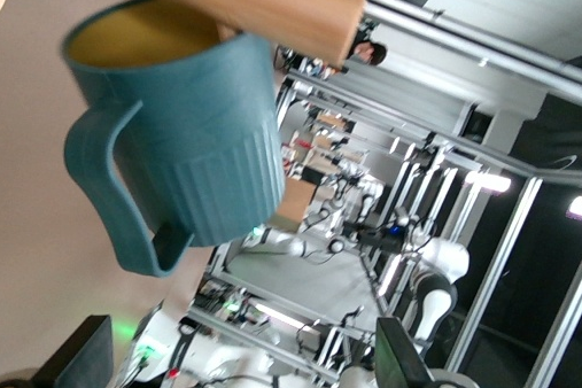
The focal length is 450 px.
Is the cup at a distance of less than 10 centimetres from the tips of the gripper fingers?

Yes.

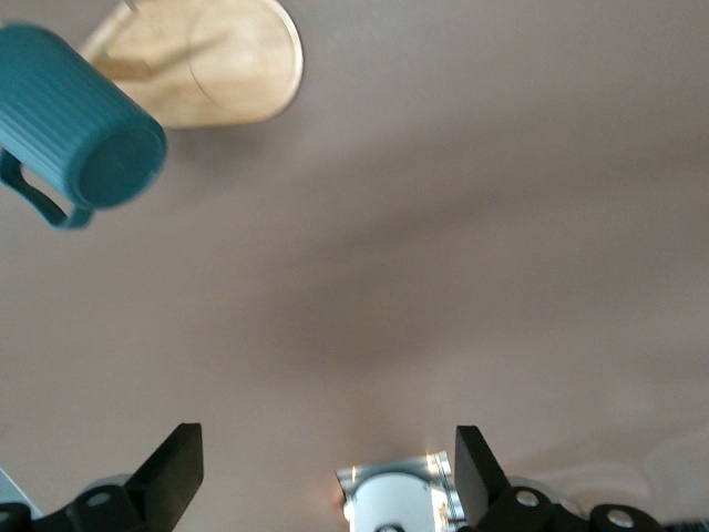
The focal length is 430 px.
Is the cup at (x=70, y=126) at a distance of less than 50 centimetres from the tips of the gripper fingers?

Yes.

